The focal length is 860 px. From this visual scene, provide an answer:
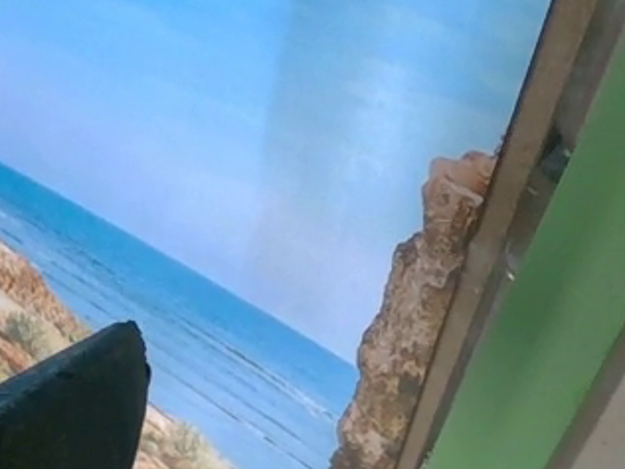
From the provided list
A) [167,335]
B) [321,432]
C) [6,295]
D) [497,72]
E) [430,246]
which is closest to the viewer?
[497,72]

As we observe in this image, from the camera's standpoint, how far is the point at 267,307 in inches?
8.33

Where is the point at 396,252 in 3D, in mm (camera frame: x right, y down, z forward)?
(19, 4, 186)

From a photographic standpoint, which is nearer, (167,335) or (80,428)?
(80,428)

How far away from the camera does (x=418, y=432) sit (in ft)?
0.646

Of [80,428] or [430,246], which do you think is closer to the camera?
[80,428]

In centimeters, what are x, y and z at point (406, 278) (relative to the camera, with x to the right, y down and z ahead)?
(2.1, 0.9, 18.7)

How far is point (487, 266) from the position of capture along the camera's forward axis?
0.571ft

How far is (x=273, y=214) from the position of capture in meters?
0.202

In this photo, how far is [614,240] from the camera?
156 millimetres

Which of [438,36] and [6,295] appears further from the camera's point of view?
[6,295]

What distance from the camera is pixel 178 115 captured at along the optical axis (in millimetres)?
208

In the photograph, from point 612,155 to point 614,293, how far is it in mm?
27

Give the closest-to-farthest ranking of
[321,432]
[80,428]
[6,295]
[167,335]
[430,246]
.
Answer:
[80,428]
[430,246]
[321,432]
[167,335]
[6,295]

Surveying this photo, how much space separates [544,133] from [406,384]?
0.225ft

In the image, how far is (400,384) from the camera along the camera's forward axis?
0.643 feet

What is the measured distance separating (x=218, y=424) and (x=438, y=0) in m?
0.127

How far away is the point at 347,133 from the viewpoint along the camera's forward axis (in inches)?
7.25

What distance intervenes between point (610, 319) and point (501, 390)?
31mm

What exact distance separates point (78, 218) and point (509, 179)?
0.402 feet

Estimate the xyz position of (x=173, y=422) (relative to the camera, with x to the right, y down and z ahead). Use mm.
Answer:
(-37, 51, 242)

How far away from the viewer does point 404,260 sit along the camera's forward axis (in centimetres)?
18.6

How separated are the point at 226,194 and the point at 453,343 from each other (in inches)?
2.55
